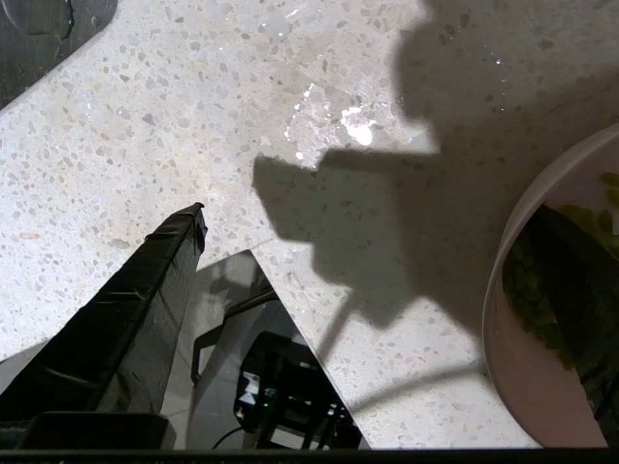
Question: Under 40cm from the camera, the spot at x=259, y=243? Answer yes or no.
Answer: Yes.

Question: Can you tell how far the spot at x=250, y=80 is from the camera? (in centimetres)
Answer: ~14.6cm.

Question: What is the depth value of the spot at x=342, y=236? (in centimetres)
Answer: ~15.7cm.

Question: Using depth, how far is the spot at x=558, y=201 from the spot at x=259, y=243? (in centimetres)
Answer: ~10.8cm.

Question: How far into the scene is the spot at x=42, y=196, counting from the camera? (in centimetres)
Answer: ~18.9cm.

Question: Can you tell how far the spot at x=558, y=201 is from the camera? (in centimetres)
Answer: ~13.2cm.

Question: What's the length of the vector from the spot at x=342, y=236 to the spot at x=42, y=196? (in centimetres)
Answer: ~13.4cm.

